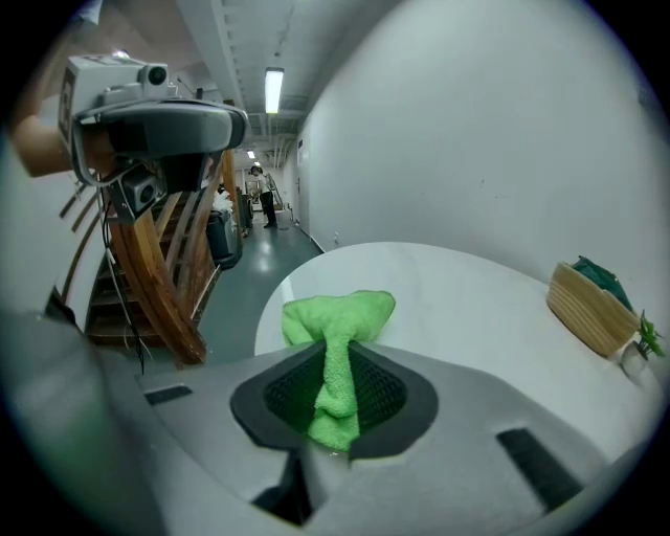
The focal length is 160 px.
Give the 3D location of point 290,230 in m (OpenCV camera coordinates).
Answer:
(-1.043, -0.736, 3.424)

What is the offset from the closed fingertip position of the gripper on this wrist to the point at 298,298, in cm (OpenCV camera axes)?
(-4.5, -0.4, 10.4)

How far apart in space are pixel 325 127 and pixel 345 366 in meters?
2.17

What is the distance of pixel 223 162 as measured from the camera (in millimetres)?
1827

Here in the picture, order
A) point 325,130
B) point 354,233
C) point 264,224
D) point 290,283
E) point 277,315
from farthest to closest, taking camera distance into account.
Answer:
point 264,224
point 325,130
point 354,233
point 290,283
point 277,315

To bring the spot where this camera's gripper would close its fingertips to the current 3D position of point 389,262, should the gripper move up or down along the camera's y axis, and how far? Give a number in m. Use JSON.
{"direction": "up", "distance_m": 0.056}

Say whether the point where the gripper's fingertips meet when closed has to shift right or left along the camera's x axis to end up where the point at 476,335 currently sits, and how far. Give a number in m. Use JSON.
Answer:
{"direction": "right", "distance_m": 0.177}

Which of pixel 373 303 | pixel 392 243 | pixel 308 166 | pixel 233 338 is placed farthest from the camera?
pixel 308 166

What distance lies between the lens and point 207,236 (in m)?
1.50

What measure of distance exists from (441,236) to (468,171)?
0.857ft

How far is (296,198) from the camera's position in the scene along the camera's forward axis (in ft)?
11.55

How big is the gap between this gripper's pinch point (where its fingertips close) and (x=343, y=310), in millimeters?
26

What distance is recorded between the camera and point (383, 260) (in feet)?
1.10

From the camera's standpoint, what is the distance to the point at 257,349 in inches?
5.33

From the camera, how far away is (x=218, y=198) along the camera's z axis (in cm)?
161.9

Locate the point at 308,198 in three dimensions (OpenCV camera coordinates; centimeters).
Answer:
(-48.5, -110.8, 254.1)

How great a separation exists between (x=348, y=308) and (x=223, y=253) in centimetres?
210.4

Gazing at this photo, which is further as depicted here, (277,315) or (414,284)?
(414,284)

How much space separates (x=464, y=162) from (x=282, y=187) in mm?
5023

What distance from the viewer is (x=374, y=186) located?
91.8 cm

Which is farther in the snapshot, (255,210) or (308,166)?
(255,210)

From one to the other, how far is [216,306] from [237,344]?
51.6 centimetres

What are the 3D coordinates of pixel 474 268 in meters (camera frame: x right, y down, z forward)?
(0.326, 0.012, 0.303)

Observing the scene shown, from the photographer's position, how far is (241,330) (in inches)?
38.74

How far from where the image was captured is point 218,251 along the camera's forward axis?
1638mm

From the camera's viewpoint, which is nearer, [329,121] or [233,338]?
[233,338]

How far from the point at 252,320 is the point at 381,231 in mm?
1119
